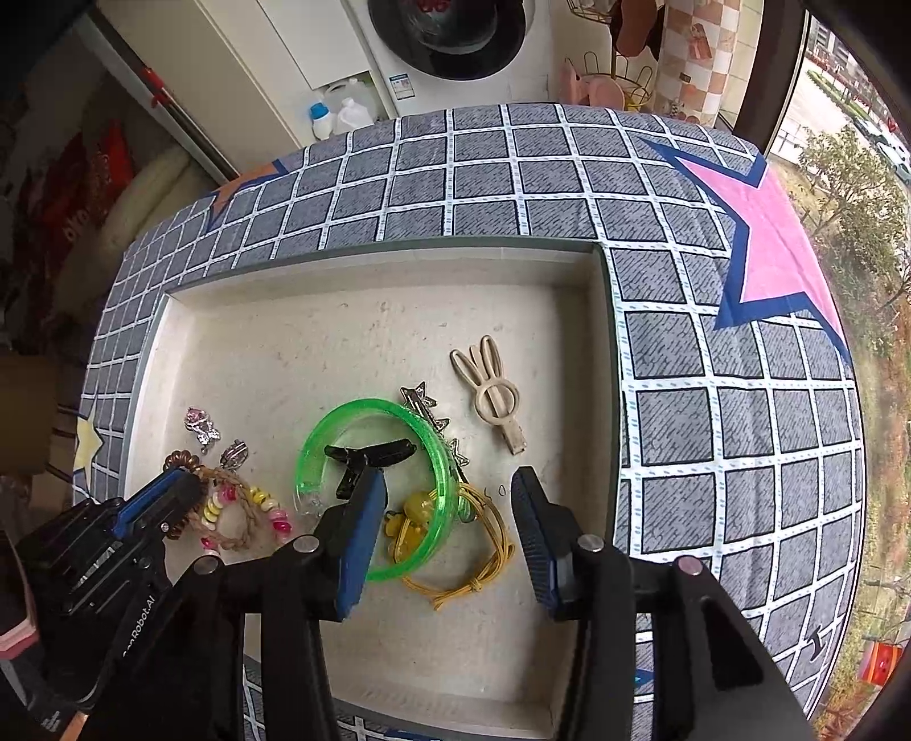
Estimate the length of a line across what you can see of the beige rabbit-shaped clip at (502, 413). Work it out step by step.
Actual size ≈ 5.3 cm
Edge pixels: (470, 347), (521, 451)
Size in pixels = √((521 - 470)² + (451 - 347)²) = 116 px
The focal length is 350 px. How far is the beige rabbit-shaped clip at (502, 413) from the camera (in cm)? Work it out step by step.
Depth = focal length × actual size / size in pixels = 350 × 5.3 / 116 = 16.0 cm
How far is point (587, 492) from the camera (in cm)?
13.0
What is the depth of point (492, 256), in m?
0.149
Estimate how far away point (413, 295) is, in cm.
17.8
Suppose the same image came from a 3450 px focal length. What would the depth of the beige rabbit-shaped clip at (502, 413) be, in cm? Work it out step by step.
Depth = focal length × actual size / size in pixels = 3450 × 5.3 / 116 = 157.6 cm
